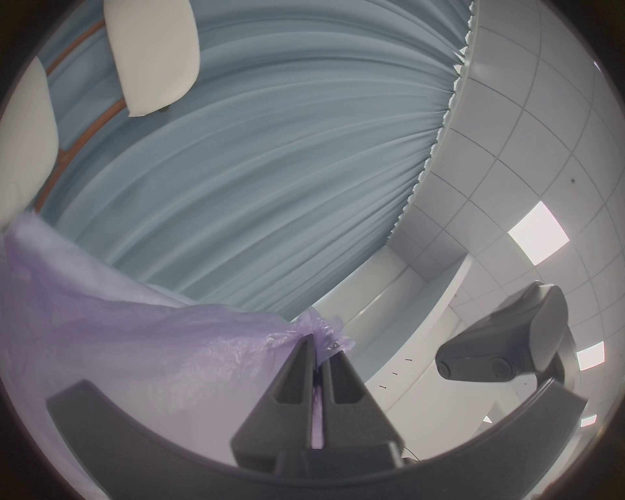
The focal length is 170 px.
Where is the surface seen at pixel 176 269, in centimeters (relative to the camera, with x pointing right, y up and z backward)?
(-64.1, -8.6, -65.5)

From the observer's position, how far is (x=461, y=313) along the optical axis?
2203mm

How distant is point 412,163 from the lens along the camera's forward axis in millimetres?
1334

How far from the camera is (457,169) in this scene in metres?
1.322

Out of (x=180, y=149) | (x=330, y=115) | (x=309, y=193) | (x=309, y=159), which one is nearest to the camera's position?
(x=180, y=149)

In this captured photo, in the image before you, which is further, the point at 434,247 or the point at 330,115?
the point at 434,247

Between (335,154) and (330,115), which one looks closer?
(330,115)

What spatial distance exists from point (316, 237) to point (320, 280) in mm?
888

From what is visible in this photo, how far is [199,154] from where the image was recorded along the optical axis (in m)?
0.428

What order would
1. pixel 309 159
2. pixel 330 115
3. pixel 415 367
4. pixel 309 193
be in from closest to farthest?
pixel 330 115 < pixel 309 159 < pixel 309 193 < pixel 415 367

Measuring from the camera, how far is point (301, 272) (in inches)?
58.61

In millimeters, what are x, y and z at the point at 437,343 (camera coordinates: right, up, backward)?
(2012, -1491, -2133)

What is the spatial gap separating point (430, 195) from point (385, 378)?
6.885ft

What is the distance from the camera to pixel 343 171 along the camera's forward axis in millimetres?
913

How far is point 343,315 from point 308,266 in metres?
1.479

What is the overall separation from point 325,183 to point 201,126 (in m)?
0.677

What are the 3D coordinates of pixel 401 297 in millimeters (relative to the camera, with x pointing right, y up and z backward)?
(1491, -775, -2584)

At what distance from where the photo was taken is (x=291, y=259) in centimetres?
121.9

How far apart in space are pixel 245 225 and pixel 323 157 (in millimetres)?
494

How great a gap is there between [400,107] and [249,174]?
948 mm

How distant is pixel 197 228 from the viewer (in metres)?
0.565

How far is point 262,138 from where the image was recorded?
0.498 meters

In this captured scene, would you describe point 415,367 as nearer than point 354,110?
No
